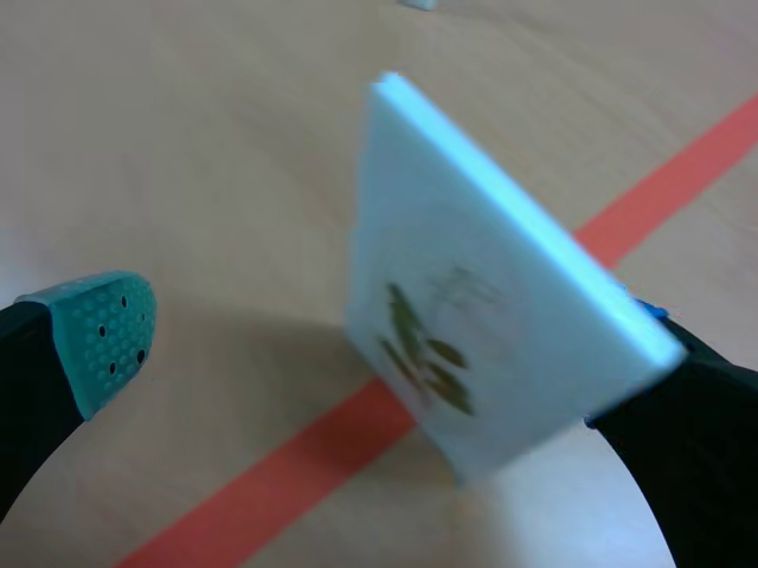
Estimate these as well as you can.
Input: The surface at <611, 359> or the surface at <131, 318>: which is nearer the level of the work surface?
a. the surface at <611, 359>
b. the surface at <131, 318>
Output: b.
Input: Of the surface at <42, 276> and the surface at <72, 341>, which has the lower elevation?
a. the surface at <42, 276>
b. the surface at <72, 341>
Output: a.
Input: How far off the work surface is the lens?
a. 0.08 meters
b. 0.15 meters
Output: b.
